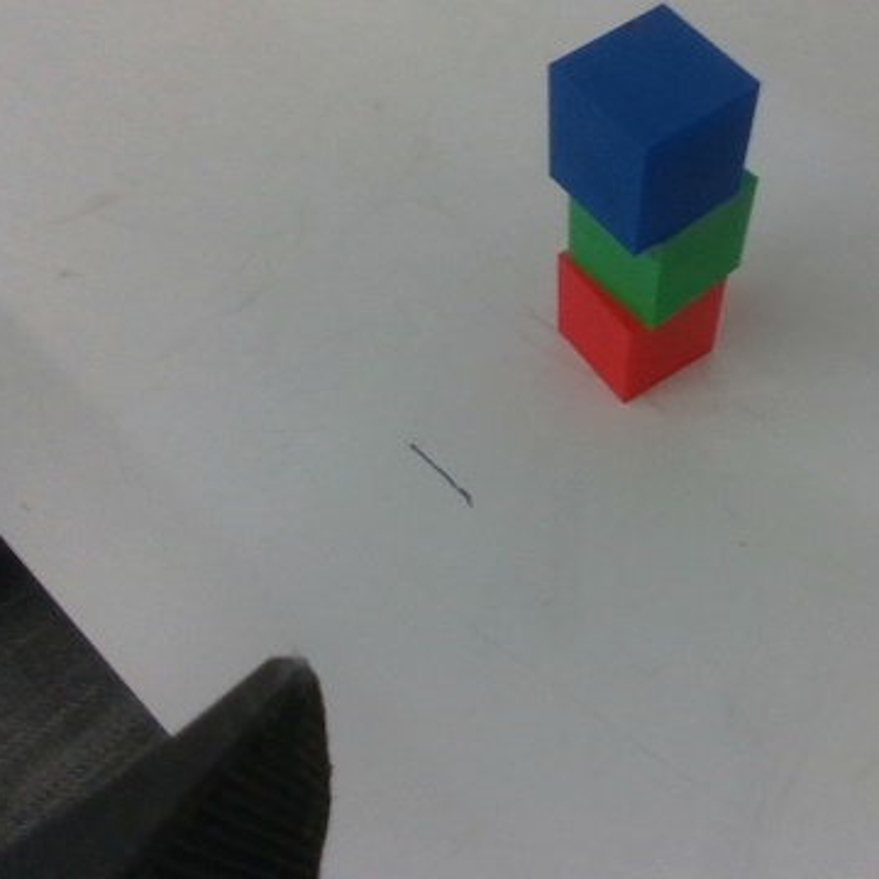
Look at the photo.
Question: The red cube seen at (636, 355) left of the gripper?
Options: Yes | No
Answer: No

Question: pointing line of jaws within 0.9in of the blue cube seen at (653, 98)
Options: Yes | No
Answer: No

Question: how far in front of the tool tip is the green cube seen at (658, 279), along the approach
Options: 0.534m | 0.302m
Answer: 0.302m

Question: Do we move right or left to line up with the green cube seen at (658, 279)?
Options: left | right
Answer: right

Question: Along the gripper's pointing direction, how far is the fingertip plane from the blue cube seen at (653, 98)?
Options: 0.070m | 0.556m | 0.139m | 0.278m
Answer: 0.278m

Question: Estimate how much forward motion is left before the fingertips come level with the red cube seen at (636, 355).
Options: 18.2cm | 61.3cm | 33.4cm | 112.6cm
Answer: 33.4cm

